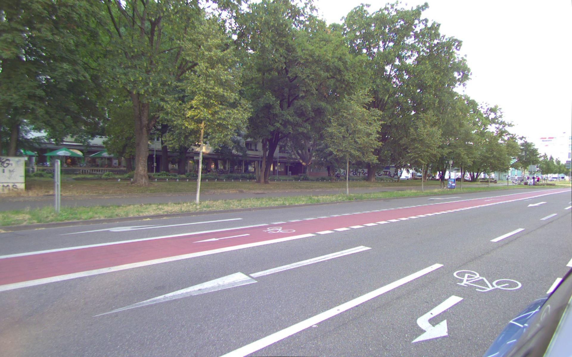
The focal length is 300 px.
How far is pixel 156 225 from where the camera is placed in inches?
331

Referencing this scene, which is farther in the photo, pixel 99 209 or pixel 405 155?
pixel 405 155

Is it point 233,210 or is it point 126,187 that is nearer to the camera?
point 233,210

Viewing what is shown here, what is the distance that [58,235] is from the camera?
23.1ft

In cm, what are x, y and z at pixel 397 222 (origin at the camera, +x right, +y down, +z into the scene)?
(364, 145, 929)

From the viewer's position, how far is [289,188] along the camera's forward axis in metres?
21.3

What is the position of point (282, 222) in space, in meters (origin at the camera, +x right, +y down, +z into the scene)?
(0.02, 1.40, 9.01)

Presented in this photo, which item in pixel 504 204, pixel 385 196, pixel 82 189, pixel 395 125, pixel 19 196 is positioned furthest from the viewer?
pixel 395 125

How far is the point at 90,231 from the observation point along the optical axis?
7.61 metres

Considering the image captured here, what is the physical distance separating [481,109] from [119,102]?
55824 mm

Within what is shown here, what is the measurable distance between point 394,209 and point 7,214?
1400 cm

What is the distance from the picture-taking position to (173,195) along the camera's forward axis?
15.5 m

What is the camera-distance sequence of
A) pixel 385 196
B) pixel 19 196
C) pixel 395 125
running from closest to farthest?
pixel 19 196 → pixel 385 196 → pixel 395 125

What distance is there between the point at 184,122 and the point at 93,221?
15.4 feet

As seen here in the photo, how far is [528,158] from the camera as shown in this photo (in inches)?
1942

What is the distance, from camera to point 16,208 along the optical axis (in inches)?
408

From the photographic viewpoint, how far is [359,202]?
53.1 ft

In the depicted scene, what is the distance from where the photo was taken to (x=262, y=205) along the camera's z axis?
42.4 feet

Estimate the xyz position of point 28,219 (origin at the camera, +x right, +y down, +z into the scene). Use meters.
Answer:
(-7.10, 1.19, 8.28)

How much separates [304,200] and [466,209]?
7.43 metres

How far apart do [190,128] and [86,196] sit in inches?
244

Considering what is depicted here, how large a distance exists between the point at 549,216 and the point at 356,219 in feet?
25.6

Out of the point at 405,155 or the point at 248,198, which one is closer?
the point at 248,198
